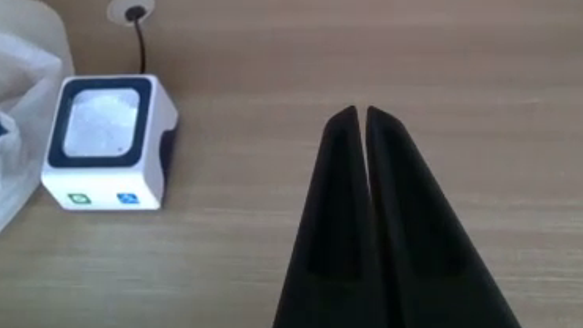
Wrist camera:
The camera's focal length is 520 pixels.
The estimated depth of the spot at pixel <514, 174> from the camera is 46.7 cm.
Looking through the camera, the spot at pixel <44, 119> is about 50.0 cm away.
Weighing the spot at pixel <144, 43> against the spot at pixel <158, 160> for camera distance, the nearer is the spot at pixel <158, 160>.
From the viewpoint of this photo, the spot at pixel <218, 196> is 48.5 cm away.
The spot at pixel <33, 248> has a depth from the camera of 47.7 cm.
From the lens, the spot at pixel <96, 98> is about 47.5 cm away.
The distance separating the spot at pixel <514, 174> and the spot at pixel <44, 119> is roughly 44.4 cm.
